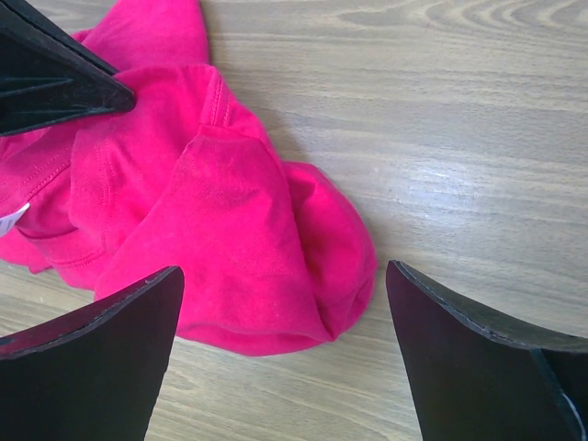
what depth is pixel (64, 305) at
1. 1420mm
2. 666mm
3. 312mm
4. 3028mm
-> 3
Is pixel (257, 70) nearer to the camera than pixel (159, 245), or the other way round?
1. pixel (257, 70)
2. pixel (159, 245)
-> 2
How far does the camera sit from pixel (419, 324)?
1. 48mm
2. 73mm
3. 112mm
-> 3
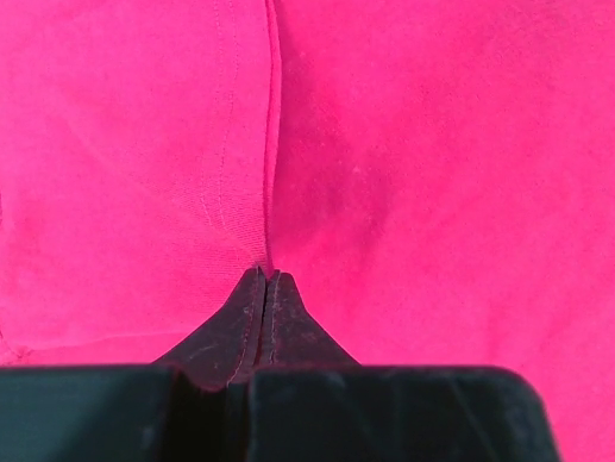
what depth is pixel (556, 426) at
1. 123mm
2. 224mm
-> 2
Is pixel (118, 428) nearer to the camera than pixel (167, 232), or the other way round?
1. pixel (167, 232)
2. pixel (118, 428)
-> 2
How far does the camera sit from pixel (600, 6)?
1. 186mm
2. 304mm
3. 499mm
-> 1
